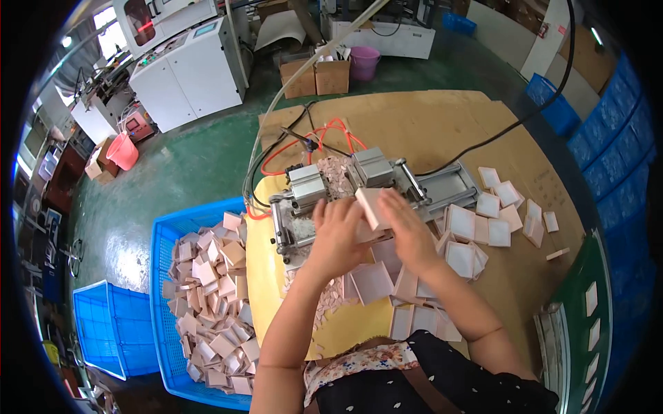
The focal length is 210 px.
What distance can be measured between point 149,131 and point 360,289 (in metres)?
2.718

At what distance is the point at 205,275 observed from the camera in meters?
0.675

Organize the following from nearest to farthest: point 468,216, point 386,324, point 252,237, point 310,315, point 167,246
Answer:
point 310,315 → point 386,324 → point 468,216 → point 252,237 → point 167,246

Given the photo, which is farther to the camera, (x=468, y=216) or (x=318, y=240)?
(x=468, y=216)

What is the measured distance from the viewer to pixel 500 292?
42.6 cm

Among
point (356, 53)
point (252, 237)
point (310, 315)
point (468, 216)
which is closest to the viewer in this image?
point (310, 315)

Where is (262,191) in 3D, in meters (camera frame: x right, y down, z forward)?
(-0.222, -0.056, 0.585)

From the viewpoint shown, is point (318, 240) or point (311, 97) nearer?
point (318, 240)

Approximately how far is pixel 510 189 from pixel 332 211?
61.1cm

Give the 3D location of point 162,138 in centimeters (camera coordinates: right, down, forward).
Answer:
(-183.7, -74.9, 153.7)

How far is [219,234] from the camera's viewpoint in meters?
0.778

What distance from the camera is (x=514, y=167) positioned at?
2.012ft

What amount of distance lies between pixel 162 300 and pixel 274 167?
76.2 cm

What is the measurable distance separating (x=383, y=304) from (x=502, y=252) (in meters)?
0.401

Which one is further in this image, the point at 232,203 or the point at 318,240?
the point at 232,203

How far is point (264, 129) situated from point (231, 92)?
50.17 inches

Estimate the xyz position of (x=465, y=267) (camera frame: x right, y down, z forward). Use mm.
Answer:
(302, 136, 429)

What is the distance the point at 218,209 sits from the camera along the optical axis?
0.777 metres

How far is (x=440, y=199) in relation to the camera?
0.533 meters

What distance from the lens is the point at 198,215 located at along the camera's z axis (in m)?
0.761

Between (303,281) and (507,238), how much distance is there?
566mm

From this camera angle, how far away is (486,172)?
1.929 ft

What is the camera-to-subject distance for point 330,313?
17.41 inches
